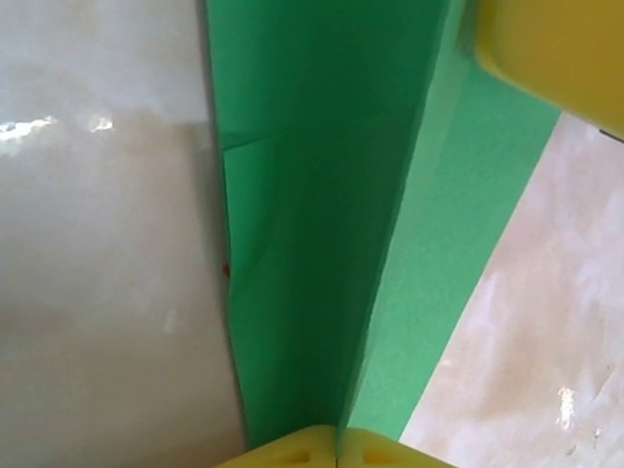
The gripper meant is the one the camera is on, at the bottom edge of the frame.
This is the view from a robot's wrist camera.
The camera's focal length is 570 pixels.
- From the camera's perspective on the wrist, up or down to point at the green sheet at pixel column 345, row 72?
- In image space, the end effector points at the green sheet at pixel column 345, row 72 after moving up.
